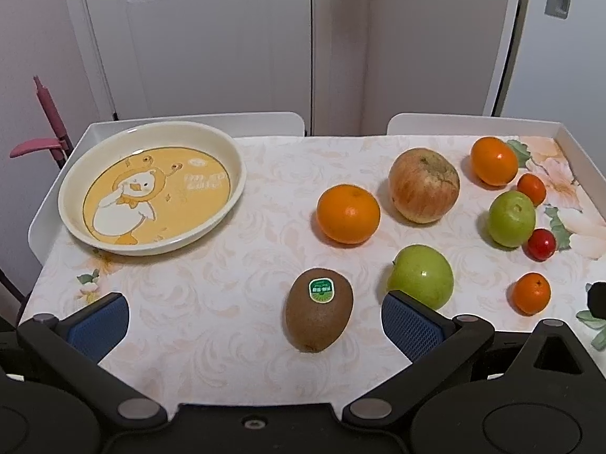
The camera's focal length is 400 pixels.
The width of the kiwi is 51 mm.
The kiwi @ (x=319, y=310) and the pink handle @ (x=42, y=142) are 566 mm apart.
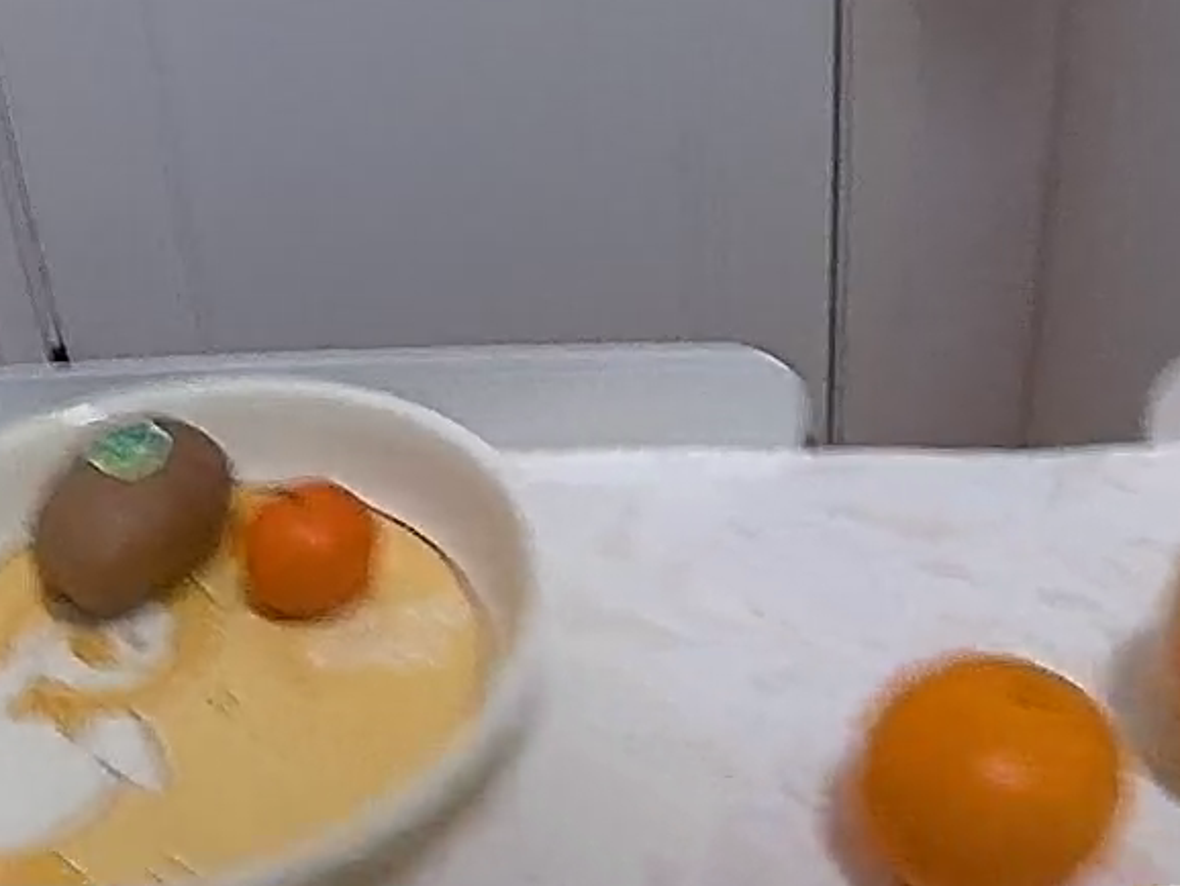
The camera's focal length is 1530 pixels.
The width of the small mandarin is 38 mm.
The small mandarin @ (x=305, y=548) and the kiwi @ (x=131, y=517) are 49 mm apart.
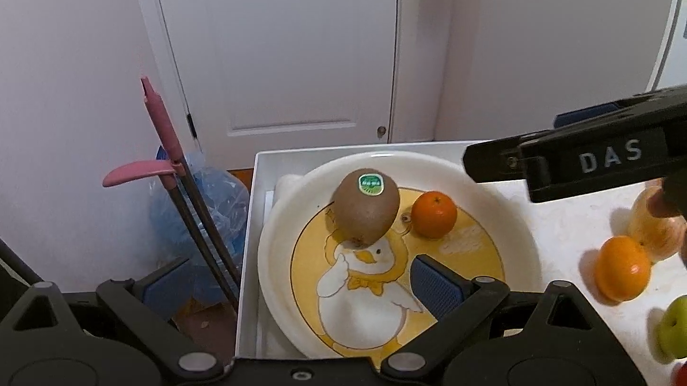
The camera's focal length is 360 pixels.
The white tray @ (x=247, y=253) and the white plate @ (x=281, y=230) are 37 mm apart.
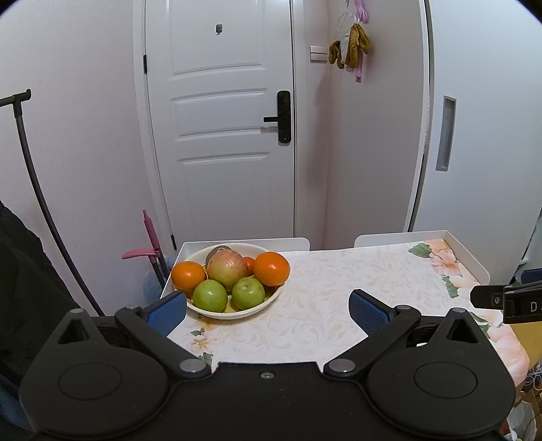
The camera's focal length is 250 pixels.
The cream bowl @ (x=237, y=311) and the white door @ (x=220, y=136) are 1082 mm apart.
